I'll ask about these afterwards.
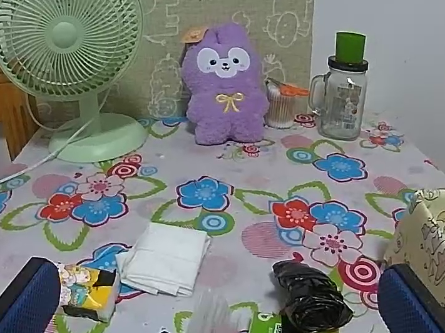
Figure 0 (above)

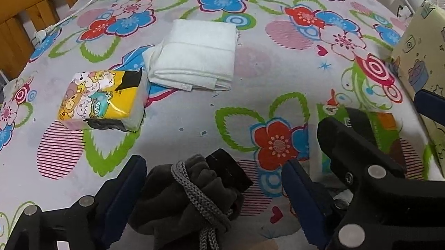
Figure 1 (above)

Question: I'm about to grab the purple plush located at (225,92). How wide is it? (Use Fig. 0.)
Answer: approximately 0.137 m

